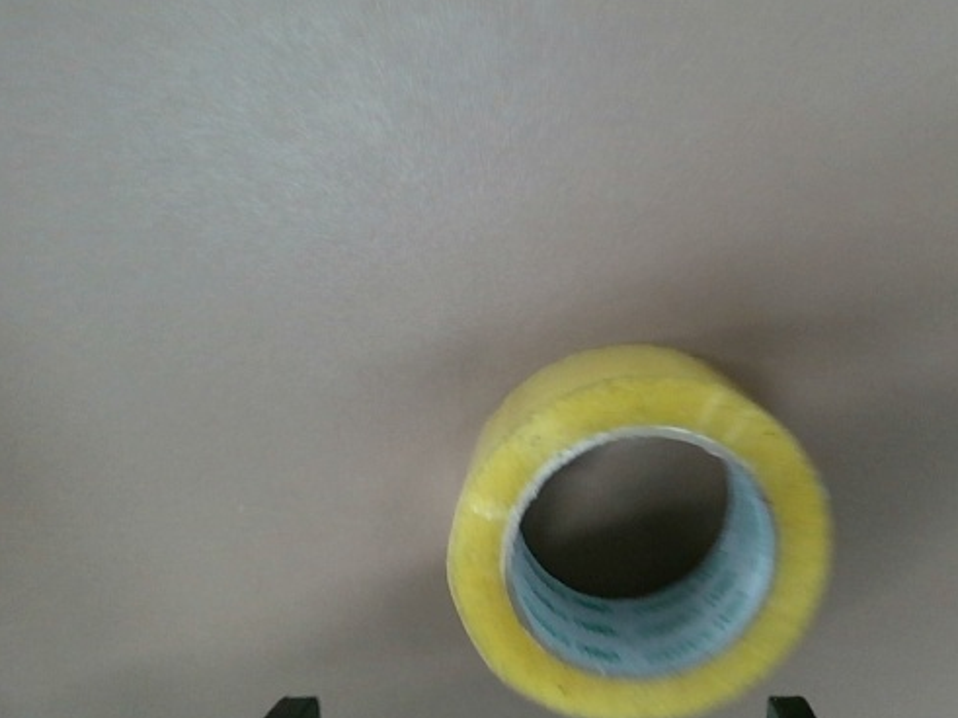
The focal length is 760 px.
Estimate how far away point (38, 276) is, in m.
0.221
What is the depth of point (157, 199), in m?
0.217
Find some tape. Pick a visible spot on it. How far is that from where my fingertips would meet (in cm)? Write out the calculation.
Where the fingertips would meet: pixel (545, 713), depth: about 16.4 cm
Tape: pixel (658, 658), depth: about 22.0 cm
Forward = object depth - fingertip depth = 22.0 - 16.4 = 5.6 cm
Right of the fingertips: about 2.9 cm
Down from the fingertips: about 0.5 cm
Total distance = sqrt(forward^2 + right^2 + down^2) = sqrt(5.6^2 + 2.9^2 + 0.5^2) = 6.3 cm
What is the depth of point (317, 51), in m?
0.209
